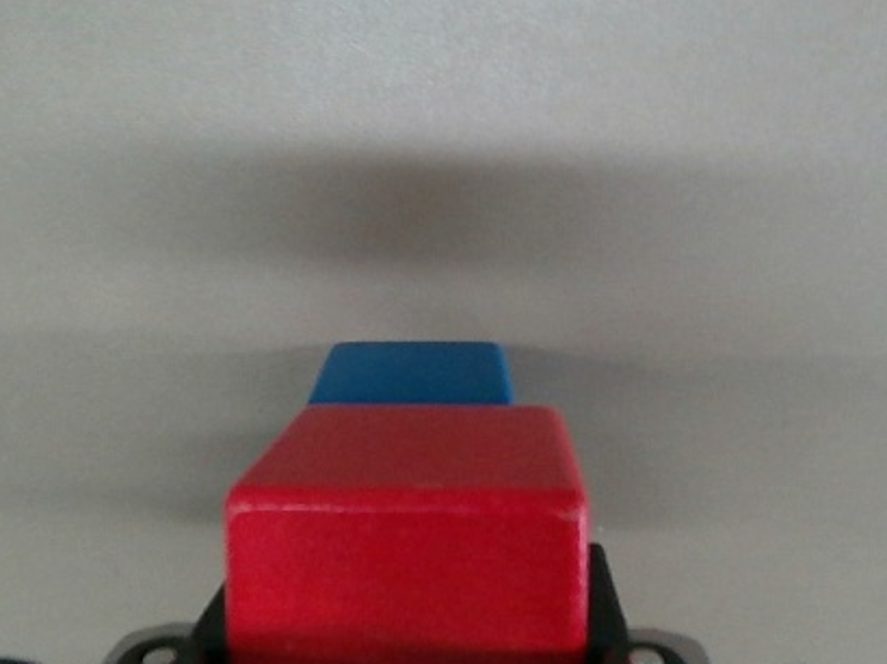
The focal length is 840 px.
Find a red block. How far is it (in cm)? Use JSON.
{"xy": [405, 580], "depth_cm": 11.5}
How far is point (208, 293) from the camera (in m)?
0.232
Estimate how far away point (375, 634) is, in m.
0.116
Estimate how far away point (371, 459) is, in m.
0.131
